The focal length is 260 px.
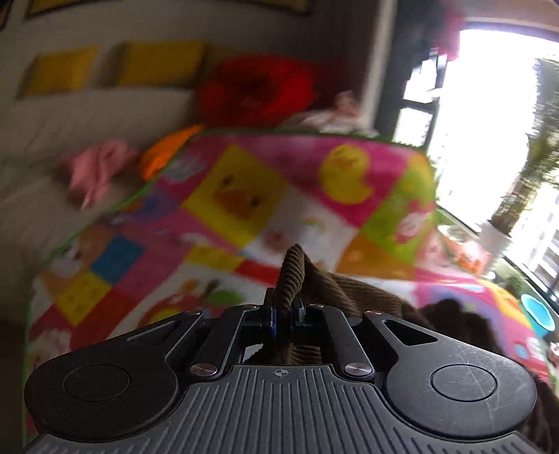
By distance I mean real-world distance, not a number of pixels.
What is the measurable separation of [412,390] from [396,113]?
1234 mm

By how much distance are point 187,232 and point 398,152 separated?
491 mm

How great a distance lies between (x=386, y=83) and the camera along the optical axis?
875mm

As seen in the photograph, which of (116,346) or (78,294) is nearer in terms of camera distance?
(116,346)

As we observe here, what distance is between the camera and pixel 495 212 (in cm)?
141.6

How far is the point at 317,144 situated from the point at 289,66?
527 millimetres

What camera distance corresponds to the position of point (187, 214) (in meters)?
0.58

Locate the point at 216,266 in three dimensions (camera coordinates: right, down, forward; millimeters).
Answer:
(-91, 51, 362)

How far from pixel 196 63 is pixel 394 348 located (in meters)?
1.22

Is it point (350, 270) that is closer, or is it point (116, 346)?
point (116, 346)

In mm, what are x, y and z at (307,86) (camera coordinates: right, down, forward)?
(100, -530, 855)

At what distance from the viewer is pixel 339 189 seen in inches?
21.11

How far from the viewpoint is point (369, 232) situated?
1.899 ft

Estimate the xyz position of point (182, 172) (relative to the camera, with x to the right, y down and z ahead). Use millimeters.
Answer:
(-242, -146, 610)

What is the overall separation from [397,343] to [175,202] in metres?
0.60

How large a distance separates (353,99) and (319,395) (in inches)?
38.74

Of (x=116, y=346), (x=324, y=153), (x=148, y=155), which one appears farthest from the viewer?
(x=148, y=155)

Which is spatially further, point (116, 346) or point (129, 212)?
point (129, 212)

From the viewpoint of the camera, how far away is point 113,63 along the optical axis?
2.744 feet

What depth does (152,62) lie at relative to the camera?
0.85 meters

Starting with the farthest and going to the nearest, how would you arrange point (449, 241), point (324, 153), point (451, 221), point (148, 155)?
point (451, 221), point (449, 241), point (148, 155), point (324, 153)

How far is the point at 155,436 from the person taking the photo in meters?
0.04

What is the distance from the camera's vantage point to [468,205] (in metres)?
2.04
